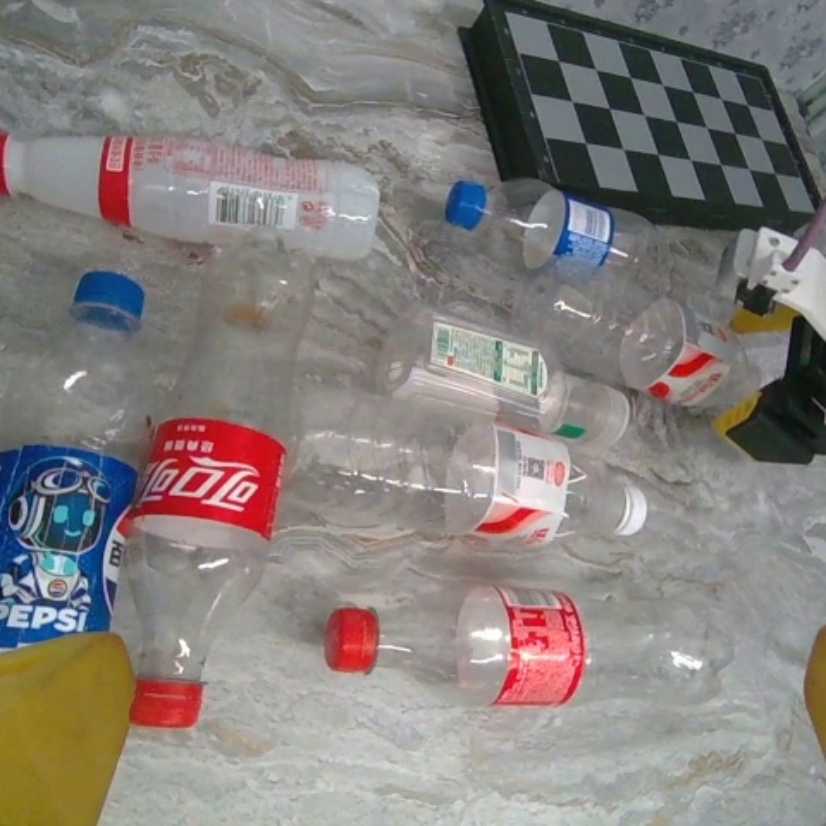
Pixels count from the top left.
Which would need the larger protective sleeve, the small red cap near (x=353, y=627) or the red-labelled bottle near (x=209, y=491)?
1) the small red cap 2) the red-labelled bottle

2

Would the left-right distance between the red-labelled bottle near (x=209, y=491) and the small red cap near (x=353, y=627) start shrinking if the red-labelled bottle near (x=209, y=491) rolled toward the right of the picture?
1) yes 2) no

1

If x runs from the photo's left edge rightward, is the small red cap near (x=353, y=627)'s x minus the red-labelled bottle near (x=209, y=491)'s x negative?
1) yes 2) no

2

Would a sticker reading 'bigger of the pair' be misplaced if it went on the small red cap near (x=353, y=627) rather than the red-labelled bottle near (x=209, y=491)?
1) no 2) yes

2

